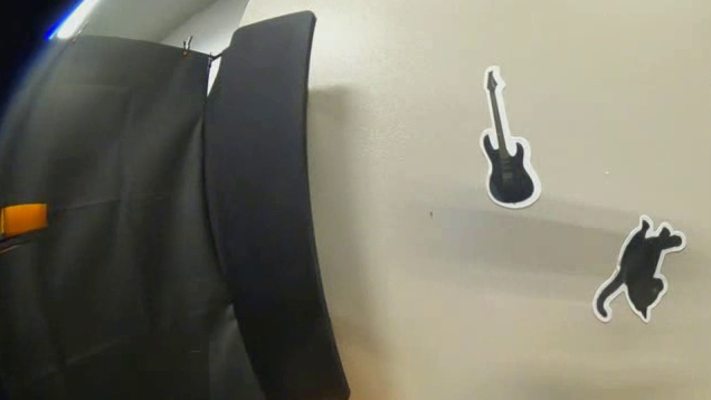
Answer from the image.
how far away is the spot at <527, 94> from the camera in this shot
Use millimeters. 105
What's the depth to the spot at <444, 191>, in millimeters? 112
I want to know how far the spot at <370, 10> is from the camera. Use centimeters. 12.2
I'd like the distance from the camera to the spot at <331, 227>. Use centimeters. 12.4
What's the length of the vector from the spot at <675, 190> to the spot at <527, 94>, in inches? 2.7
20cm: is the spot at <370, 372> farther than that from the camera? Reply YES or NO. NO
